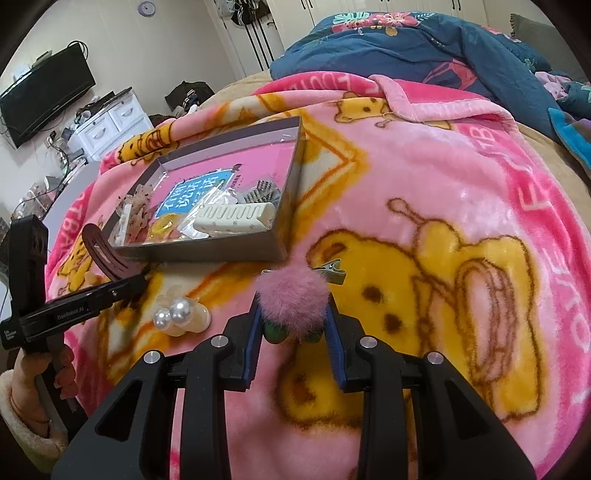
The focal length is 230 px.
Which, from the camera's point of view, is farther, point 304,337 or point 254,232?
point 254,232

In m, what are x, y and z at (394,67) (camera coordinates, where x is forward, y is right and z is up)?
(0.335, 0.212, 0.369)

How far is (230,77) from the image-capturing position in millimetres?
2539

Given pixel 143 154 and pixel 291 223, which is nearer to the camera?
pixel 291 223

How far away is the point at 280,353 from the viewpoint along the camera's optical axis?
14.0 cm

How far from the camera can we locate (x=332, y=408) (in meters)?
0.106

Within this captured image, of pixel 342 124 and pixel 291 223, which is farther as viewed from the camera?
pixel 342 124

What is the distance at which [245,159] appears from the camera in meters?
0.323

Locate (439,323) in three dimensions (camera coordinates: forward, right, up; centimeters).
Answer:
(11.5, 9.2, -5.1)

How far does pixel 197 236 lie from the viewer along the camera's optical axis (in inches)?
8.89

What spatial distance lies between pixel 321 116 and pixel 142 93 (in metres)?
2.116

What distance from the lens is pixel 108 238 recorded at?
0.900 ft

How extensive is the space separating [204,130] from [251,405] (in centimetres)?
51.7

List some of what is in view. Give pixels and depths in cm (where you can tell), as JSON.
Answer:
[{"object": "pink cartoon-bear blanket", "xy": [424, 177], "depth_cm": 20.0}, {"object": "dark blue floral quilt", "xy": [406, 48]}, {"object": "flat TV", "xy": [48, 96]}, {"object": "small round clock", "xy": [147, 7]}]

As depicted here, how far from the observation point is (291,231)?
21.2 centimetres

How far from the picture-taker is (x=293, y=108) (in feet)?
1.287

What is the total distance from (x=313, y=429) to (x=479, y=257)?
16.6cm

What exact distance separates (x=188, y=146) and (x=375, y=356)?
423 mm
